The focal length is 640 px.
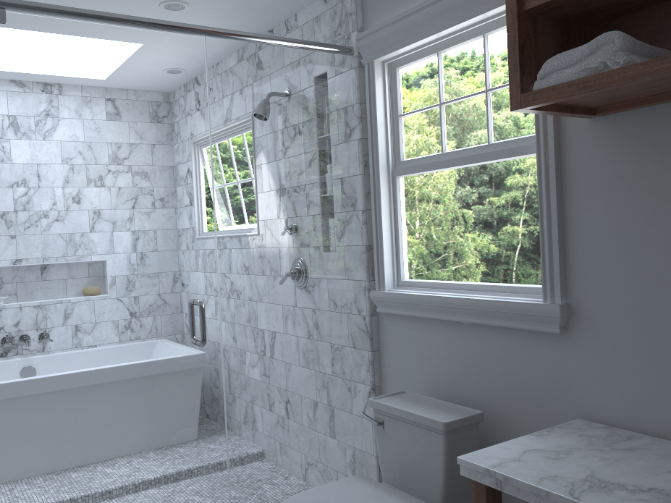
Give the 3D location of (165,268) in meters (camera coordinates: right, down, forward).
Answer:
(-1.76, 0.18, 6.60)

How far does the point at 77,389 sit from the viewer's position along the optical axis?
198 inches

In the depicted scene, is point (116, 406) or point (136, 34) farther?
point (136, 34)

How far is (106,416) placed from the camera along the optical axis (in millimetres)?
5076

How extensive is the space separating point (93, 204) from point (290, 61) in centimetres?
256

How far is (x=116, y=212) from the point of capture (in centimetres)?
657

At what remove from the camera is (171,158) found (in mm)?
7184

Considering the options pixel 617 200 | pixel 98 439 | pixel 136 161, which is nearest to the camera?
pixel 617 200

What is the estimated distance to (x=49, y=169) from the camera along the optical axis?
21.1 ft

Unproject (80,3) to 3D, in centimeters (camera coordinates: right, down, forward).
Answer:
(-121, -118, 302)

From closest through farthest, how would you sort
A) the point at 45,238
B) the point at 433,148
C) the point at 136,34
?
the point at 45,238 < the point at 136,34 < the point at 433,148

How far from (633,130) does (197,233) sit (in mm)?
5288

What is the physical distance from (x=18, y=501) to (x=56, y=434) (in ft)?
1.89

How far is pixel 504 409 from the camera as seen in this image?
234 centimetres

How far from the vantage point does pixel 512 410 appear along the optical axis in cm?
231

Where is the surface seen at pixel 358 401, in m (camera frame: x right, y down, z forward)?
(0.19, 1.26, 5.40)

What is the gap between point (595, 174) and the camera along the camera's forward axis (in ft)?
6.52

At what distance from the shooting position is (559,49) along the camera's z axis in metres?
1.85

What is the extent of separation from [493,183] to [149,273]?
9.66 metres

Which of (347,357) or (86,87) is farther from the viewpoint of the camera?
(86,87)

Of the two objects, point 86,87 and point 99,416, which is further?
point 86,87

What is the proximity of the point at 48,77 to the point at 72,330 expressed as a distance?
110 inches

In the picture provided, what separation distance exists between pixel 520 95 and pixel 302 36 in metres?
1.79
